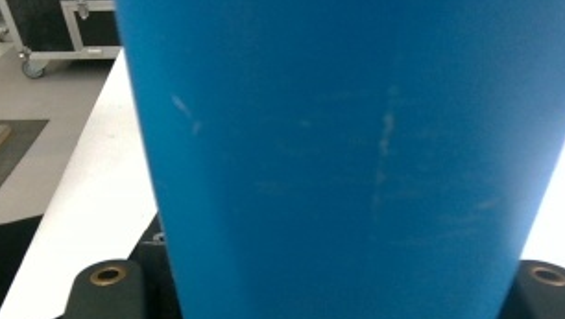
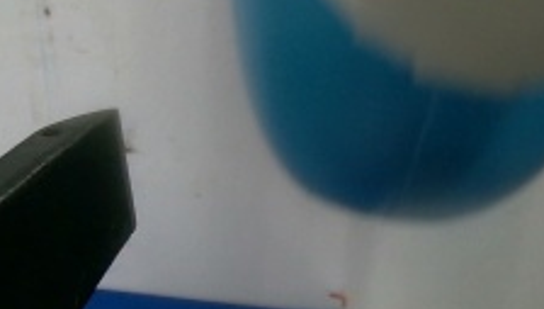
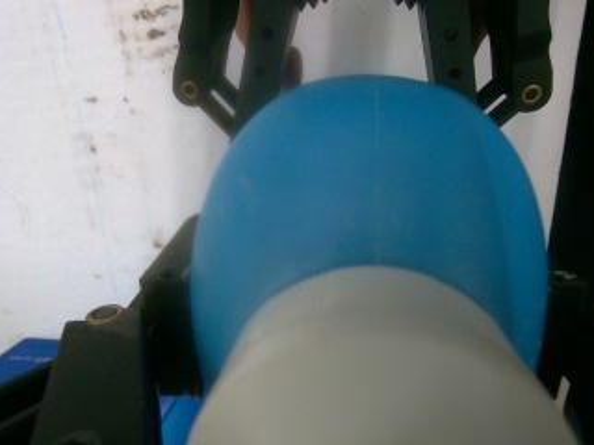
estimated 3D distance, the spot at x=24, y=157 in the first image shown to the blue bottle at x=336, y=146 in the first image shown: 164.0 cm
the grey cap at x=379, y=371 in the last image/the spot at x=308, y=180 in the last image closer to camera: the grey cap at x=379, y=371 in the last image
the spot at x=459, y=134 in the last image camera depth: 8.4 cm
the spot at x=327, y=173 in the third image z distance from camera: 8.1 cm
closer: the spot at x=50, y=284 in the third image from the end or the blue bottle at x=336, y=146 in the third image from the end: the blue bottle at x=336, y=146 in the third image from the end
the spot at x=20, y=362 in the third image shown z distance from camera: 29.5 cm
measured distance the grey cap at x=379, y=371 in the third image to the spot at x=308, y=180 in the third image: 4.1 cm
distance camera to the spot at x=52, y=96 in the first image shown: 177.4 cm
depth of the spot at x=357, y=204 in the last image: 7.9 cm
